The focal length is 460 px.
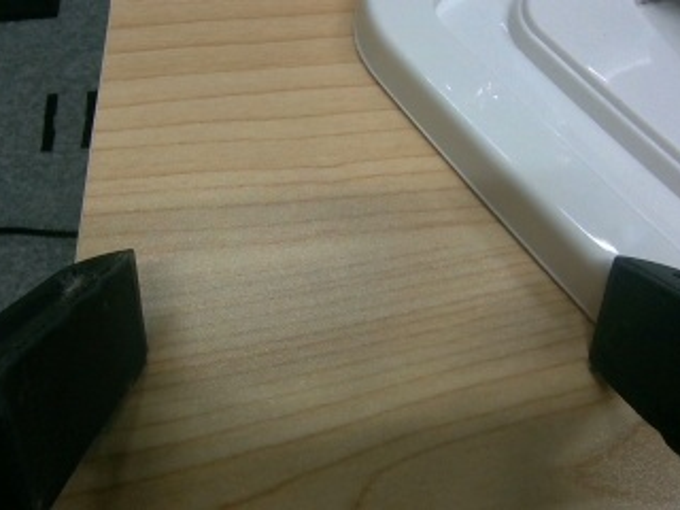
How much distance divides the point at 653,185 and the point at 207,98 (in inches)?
4.64

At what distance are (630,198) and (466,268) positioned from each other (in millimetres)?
45

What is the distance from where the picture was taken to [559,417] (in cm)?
9.5

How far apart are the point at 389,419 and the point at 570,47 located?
4.31 inches

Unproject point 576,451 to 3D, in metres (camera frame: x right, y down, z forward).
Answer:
(0.047, 0.039, 0.092)

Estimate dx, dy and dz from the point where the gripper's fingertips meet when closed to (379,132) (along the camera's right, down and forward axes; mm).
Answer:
(5, -40, 10)

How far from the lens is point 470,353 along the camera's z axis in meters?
0.100

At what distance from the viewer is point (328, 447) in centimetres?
9.1

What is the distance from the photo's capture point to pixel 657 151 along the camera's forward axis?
0.117 meters

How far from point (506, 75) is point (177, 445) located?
4.76 inches

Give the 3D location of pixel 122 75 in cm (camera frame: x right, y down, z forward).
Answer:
(-6.3, -5.1, 13.0)

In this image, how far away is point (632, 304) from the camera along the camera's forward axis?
0.079 m

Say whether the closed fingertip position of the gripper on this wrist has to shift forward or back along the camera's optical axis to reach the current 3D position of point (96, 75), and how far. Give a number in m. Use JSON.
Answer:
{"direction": "forward", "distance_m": 0.768}

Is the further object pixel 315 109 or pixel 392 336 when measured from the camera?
pixel 315 109

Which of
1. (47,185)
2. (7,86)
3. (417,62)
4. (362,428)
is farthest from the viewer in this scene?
(7,86)

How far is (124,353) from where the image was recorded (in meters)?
0.076

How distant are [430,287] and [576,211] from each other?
0.035 meters

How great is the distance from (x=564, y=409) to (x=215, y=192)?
0.093 m

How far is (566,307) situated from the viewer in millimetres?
105

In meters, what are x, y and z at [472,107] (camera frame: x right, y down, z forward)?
(0.032, -0.035, 0.112)

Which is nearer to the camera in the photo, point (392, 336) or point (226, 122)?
point (392, 336)

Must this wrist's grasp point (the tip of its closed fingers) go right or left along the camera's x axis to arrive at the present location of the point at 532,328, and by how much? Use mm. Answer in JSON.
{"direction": "right", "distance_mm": 36}

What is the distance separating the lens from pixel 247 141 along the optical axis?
0.121m

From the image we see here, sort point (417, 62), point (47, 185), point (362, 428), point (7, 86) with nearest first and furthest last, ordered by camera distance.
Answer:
point (362, 428), point (417, 62), point (47, 185), point (7, 86)

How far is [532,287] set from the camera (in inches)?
4.20

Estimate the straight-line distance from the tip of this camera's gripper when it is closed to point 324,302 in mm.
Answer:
14

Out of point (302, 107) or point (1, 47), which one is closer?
point (302, 107)
